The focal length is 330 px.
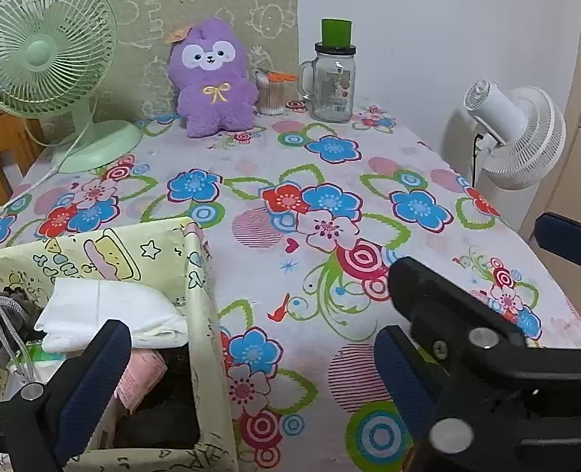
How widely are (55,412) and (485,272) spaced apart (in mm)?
373

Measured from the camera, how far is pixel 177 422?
6.18 inches

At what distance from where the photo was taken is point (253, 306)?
0.279 meters

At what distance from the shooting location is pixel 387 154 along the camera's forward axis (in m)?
0.494

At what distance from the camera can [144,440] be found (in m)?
0.150

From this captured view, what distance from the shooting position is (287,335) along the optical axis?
258mm

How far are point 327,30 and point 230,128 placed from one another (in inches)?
9.53

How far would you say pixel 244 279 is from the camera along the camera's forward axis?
11.90 inches

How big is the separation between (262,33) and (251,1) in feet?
0.235

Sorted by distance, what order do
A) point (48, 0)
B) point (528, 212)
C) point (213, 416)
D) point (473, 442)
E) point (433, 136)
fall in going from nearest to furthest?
point (473, 442) → point (213, 416) → point (48, 0) → point (433, 136) → point (528, 212)

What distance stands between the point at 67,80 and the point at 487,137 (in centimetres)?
86.8

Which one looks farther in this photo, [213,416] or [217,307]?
[217,307]

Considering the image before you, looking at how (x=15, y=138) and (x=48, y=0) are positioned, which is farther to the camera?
(x=15, y=138)

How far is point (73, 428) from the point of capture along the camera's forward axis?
0.061m

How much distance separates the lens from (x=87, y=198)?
1.298ft

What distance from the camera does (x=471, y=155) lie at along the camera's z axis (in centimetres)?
93.3

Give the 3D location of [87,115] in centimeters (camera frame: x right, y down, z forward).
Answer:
(-33.9, -20.7, 45.9)

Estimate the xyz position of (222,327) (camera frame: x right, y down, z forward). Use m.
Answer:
(-0.055, 0.076, 0.262)

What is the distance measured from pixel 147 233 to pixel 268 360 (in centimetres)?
13.0

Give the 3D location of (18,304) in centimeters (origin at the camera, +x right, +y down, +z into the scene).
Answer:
(-19.5, 5.1, 17.6)

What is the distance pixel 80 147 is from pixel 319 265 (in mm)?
449

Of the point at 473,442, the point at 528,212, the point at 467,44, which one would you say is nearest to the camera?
the point at 473,442

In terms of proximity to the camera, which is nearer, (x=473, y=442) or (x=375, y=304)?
(x=473, y=442)
